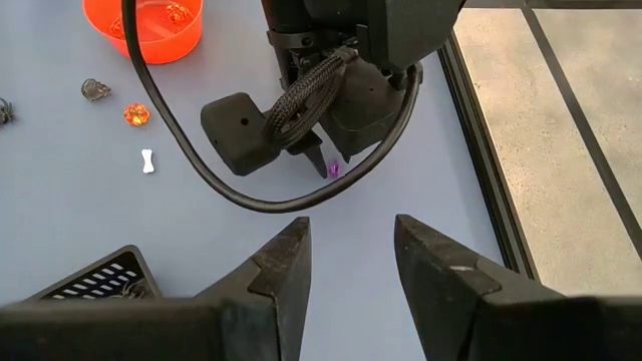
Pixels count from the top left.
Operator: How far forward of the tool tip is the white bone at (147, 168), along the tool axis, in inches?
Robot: 8.2 inches
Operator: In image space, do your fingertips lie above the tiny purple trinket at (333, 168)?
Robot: no
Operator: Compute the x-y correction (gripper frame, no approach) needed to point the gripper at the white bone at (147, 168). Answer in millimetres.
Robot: left 179 millimetres and down 48 millimetres
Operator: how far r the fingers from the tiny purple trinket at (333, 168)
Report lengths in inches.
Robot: 9.5 inches
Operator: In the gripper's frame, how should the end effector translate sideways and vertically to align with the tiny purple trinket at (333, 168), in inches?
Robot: right 0.2 inches and down 2.2 inches
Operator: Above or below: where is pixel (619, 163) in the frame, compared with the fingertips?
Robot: above
